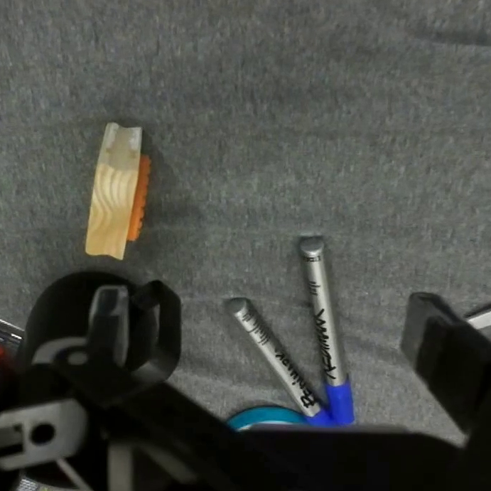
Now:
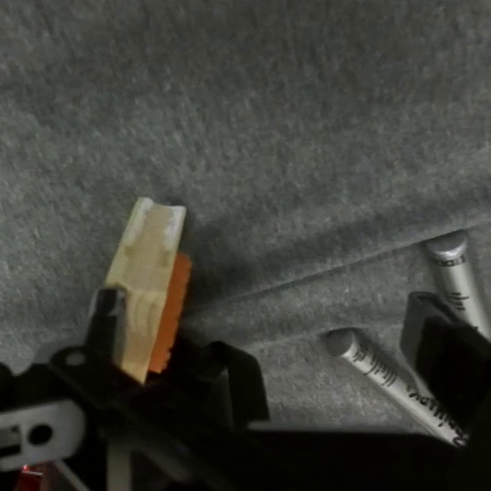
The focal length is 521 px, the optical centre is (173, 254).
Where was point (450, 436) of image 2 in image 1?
[299, 395]
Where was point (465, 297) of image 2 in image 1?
[318, 285]
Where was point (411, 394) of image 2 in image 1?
[277, 354]
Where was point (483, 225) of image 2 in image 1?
[337, 242]
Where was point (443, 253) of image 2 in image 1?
[309, 252]
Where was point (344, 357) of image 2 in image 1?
[236, 316]
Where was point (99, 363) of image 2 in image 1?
on the gripper
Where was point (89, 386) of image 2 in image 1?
on the gripper
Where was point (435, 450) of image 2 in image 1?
on the gripper
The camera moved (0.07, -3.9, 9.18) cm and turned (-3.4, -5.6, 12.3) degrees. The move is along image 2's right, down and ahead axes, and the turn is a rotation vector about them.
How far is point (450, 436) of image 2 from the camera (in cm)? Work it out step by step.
In image 1: (299, 395)
Lens distortion: small
With the camera's turn undone = (299, 395) rotated by (3.4, 5.6, -12.3) degrees = (377, 330)
Shift in y = 330 - 436 = -106 px
Pixels from centre = 330 - 254 = 76 px
Depth = (focal length × move down - pixels from centre × move ahead) / shift = (521 × (-3.9) - 76 × 9.18) / (-106) = (-2031.9 - 697.68) / (-106) = -2729.58 / (-106) = 25.8 cm
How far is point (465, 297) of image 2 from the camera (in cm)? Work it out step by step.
In image 1: (318, 285)
Lens distortion: small
With the camera's turn undone = (318, 285) rotated by (3.4, 5.6, -12.3) degrees = (374, 217)
Shift in x = 374 - 465 = -91 px
Pixels from centre = 374 - 173 = 201 px
Depth = (focal length × move right - pixels from centre × move ahead) / shift = (521 × 0.07 - 201 × 9.18) / (-91) = (36.47 - 1845.18) / (-91) = -1808.71 / (-91) = 19.9 cm
